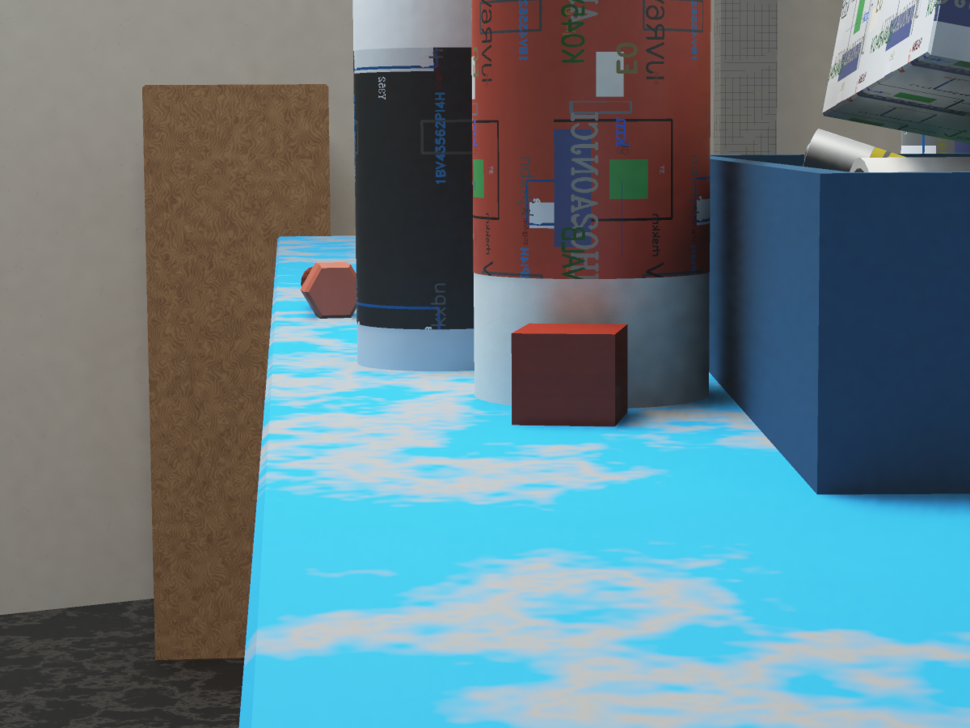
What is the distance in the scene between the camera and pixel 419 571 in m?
0.431

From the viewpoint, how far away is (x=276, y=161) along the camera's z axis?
3.588 meters

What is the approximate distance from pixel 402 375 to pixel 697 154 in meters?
0.147

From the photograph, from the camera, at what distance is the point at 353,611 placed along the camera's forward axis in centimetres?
39.6

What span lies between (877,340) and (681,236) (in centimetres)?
17.6

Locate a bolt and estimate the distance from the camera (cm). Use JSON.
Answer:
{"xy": [331, 289], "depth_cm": 101.3}

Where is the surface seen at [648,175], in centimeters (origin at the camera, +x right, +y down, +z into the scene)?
(5.0, -5.7, 67.5)

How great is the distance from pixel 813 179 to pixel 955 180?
0.108 feet

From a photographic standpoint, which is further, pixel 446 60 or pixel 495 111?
pixel 446 60

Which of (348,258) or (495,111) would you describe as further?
(348,258)

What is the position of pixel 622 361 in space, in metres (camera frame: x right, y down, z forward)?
(0.041, -0.001, 0.655)

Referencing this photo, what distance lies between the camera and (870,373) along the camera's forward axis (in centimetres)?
51.5

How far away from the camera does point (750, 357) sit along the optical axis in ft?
2.141

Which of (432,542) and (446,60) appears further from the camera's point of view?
(446,60)

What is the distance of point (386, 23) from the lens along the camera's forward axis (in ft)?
2.565

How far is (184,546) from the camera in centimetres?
364.0

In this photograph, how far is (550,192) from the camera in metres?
0.675

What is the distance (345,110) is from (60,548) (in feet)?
3.251
